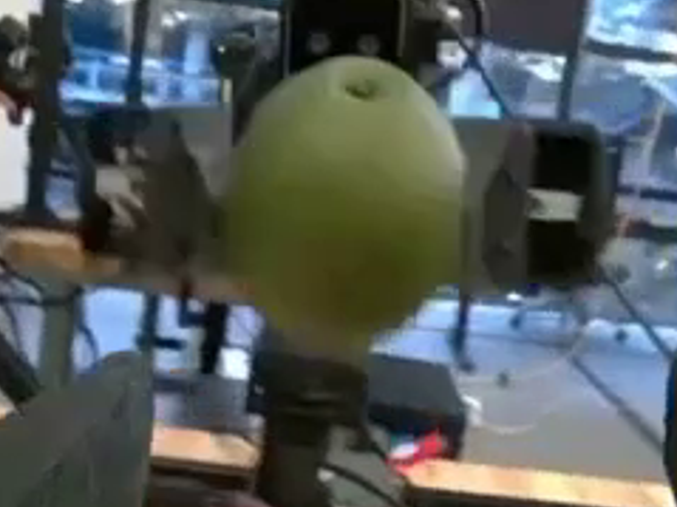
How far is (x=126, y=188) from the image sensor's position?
12.57 inches

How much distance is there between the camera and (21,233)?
1.70 m

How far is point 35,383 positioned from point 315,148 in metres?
0.49

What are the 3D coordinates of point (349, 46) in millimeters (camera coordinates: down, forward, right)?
(-75, 333, 4)

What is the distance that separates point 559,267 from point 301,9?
13.0 centimetres

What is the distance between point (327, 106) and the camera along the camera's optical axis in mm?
227

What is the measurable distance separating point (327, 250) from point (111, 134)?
0.14 m

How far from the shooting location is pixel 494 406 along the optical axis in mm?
3555

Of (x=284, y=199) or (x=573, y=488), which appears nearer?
(x=284, y=199)

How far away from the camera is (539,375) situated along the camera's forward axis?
396.8 cm

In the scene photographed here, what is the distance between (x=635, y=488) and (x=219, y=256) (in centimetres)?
66.2

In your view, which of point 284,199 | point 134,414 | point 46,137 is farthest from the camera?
point 46,137

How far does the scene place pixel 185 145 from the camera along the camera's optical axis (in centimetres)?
29.7

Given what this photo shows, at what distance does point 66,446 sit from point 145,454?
0.082 feet

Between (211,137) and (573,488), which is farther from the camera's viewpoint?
(573,488)

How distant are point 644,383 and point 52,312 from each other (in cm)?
297.2

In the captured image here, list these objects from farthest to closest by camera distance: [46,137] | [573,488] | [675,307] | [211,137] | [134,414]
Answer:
[675,307] > [46,137] > [573,488] > [211,137] > [134,414]

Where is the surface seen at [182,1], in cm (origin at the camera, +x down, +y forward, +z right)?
(-101.0, 368.7, -62.5)

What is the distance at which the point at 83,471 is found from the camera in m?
0.08

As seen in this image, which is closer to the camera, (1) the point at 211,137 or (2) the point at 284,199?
(2) the point at 284,199

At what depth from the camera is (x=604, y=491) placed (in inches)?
31.64

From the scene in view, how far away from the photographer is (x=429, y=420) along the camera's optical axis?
2.11 meters

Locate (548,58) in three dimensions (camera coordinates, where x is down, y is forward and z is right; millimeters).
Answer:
(-895, 4211, 958)
